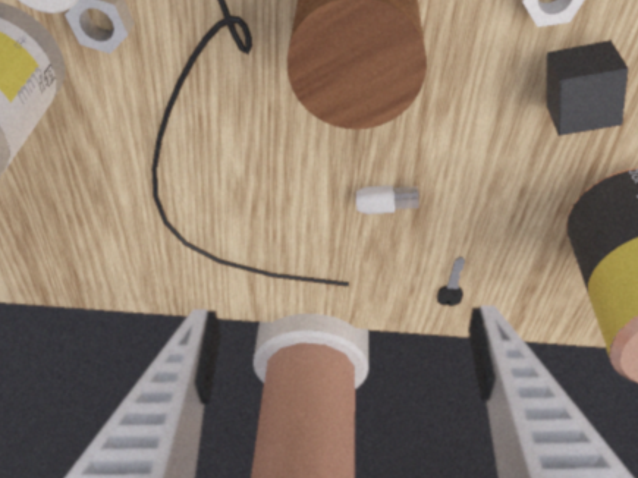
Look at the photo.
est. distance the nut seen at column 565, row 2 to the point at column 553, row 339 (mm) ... 268
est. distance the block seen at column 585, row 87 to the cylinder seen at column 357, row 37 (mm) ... 122
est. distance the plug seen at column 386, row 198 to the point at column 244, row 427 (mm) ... 1484
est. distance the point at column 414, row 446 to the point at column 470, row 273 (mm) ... 1455
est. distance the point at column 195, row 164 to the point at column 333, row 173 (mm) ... 83
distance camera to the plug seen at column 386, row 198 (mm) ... 377
